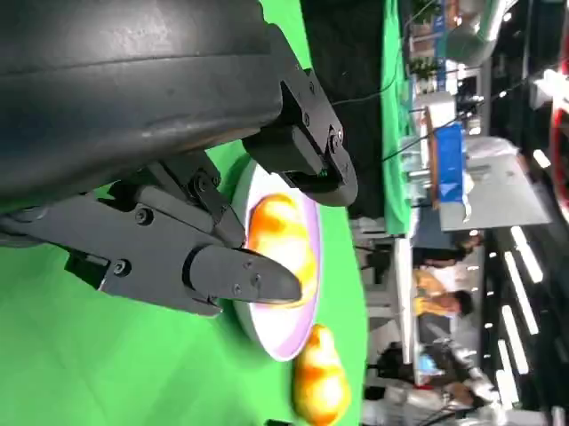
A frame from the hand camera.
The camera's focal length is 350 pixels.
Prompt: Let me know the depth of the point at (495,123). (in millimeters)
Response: Roughly 5504 mm from the viewpoint.

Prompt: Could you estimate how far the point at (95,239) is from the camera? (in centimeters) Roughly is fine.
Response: The point at (95,239) sits about 8 cm away.

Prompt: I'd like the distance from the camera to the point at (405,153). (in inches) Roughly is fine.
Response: I'd estimate 39 in.

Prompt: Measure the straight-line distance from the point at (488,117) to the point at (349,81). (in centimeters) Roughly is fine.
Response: 566 cm or so.

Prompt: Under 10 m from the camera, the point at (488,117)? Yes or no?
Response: yes

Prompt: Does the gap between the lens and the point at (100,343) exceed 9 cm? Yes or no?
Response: yes

